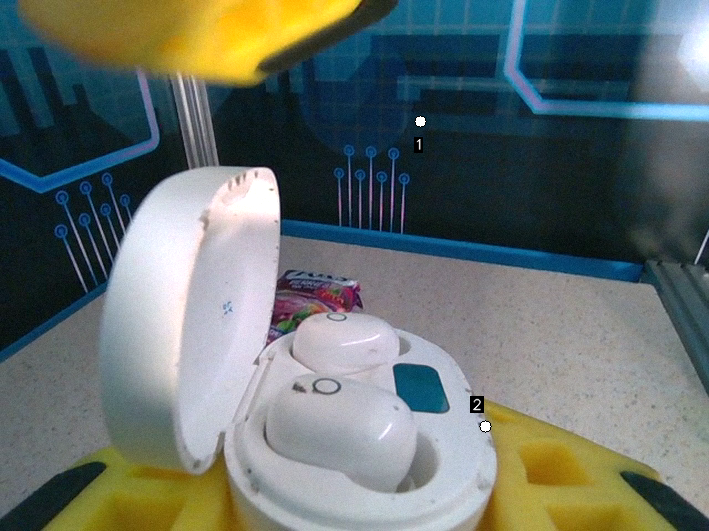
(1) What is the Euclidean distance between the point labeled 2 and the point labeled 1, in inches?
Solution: around 24.4 inches
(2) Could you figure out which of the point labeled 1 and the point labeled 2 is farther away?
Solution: the point labeled 1
